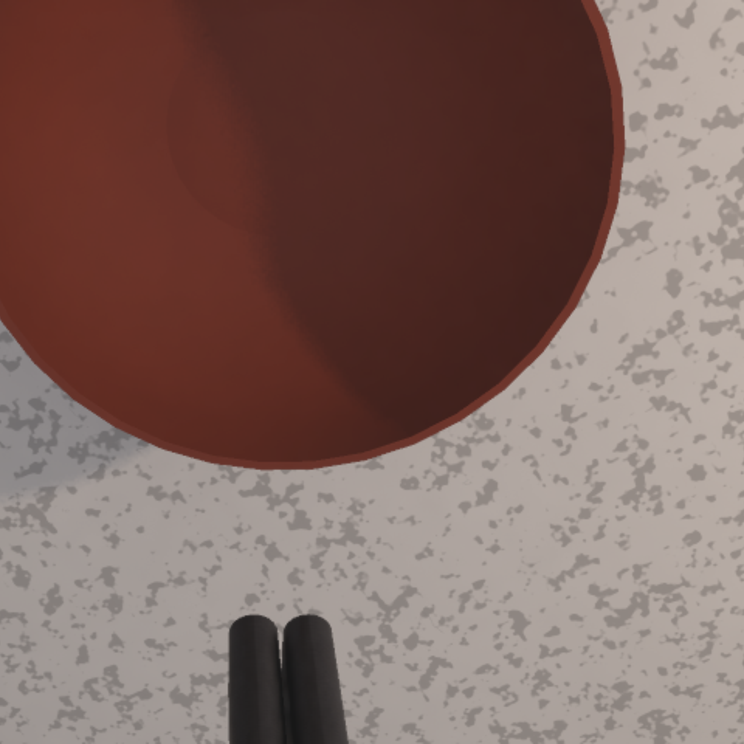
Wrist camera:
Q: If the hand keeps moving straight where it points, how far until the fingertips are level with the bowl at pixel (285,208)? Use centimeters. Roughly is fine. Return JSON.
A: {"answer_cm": 23}
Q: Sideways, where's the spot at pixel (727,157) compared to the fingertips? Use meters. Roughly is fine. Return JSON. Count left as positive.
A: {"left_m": -0.16}
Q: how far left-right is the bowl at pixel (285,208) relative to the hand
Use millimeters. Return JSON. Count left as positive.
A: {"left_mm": -15}
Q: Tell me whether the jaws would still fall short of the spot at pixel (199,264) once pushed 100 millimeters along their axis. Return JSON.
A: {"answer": true}
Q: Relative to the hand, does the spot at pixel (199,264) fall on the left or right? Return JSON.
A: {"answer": "left"}
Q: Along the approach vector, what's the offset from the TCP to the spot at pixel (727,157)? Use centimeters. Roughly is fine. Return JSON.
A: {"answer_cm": 23}
